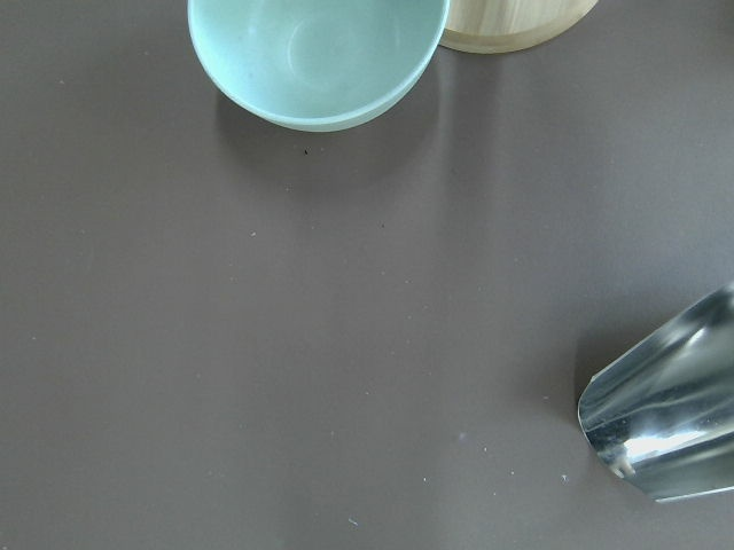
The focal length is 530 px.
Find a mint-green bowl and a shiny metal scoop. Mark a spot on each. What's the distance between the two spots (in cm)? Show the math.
Mint-green bowl: at (315, 57), depth: about 31.8 cm
Shiny metal scoop: at (671, 424), depth: about 27.0 cm
Gap across the image: about 27.8 cm
Depth gap = 31.8 - 27.0 = 4.8 cm
Total distance = sqrt(gap across the image^2 + depth gap^2) = sqrt(27.8^2 + 4.8^2) = 28.2 cm
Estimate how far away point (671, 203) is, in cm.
29.3
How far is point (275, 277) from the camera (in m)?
0.315
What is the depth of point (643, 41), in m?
0.302
